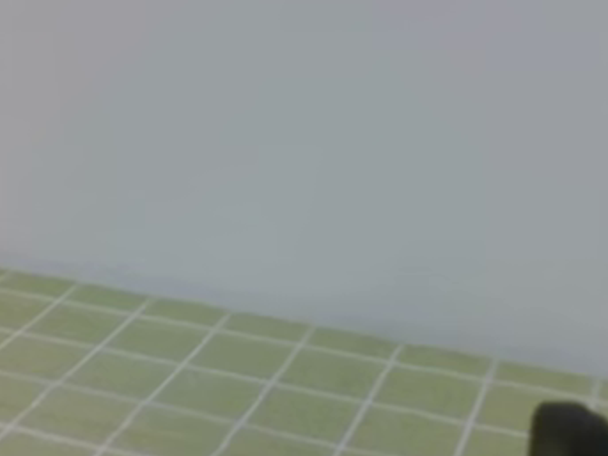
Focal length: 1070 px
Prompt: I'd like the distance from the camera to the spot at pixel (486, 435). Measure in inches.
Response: about 18.5 inches

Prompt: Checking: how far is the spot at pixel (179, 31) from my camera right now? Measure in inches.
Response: about 20.9 inches

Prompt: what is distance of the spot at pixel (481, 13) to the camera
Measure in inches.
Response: about 18.9 inches

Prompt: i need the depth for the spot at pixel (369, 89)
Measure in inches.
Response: about 20.1 inches

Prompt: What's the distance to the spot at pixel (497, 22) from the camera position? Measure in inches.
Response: about 18.9 inches

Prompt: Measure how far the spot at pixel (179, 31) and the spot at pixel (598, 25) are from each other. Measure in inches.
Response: about 7.7 inches

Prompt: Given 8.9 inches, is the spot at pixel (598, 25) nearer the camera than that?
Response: no

